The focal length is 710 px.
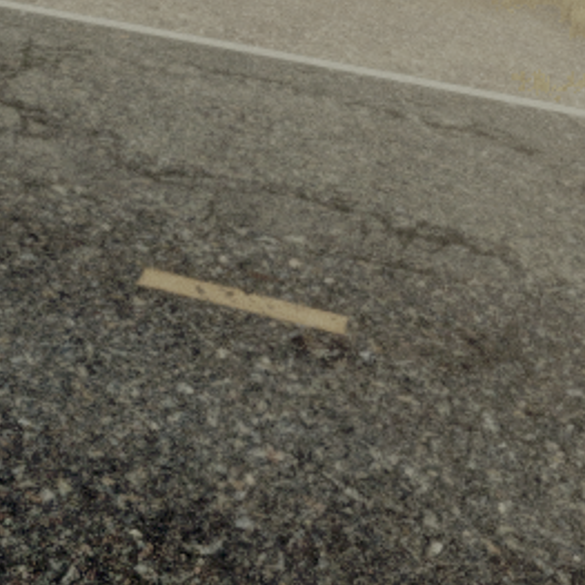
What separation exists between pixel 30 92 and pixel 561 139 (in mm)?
5323

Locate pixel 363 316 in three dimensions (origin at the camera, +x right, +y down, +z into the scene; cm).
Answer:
(52, 19, 551)

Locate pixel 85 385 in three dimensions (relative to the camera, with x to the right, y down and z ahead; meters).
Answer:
(-1.47, 0.66, 4.87)

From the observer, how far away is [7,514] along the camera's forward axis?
4.25m

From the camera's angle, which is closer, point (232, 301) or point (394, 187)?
point (232, 301)

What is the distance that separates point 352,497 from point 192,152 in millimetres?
3584

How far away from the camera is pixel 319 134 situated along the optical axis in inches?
276

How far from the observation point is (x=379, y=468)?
4.71m

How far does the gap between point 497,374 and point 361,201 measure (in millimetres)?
1985

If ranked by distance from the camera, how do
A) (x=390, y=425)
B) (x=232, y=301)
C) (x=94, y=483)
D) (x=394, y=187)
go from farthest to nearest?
(x=394, y=187), (x=232, y=301), (x=390, y=425), (x=94, y=483)

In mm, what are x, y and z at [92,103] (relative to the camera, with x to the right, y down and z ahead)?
(-2019, -1878, 7002)

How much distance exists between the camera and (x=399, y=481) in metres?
4.66

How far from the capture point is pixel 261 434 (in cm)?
477

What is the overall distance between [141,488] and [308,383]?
1.38m

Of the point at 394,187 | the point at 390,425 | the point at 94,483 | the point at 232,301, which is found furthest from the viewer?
the point at 394,187

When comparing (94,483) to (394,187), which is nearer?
(94,483)

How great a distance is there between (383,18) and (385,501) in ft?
21.2

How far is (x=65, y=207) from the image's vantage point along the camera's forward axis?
597 centimetres

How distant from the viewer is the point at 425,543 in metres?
4.42

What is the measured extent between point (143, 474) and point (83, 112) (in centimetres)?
395

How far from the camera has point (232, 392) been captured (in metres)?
4.96

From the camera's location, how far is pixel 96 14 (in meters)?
8.45
